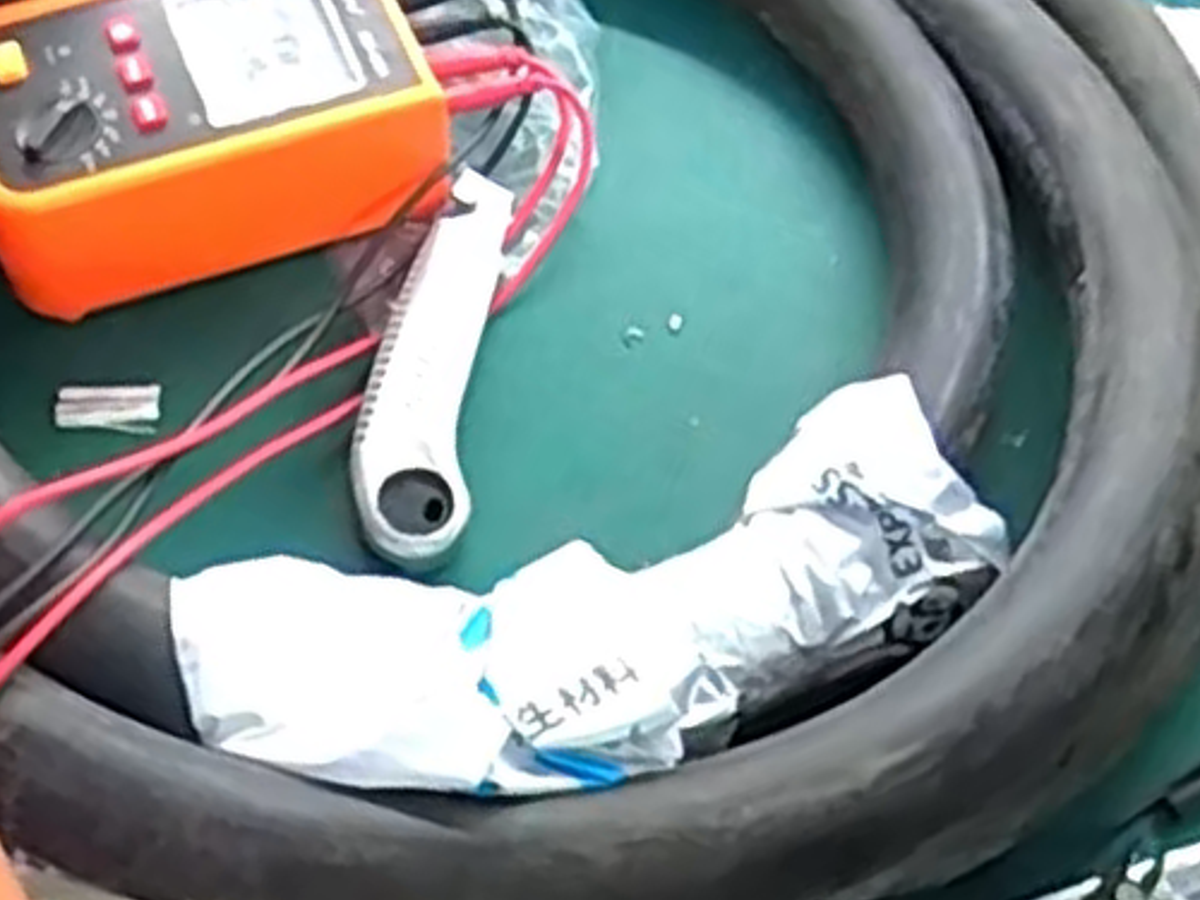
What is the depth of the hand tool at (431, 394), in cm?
51.0
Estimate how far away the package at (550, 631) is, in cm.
41.0
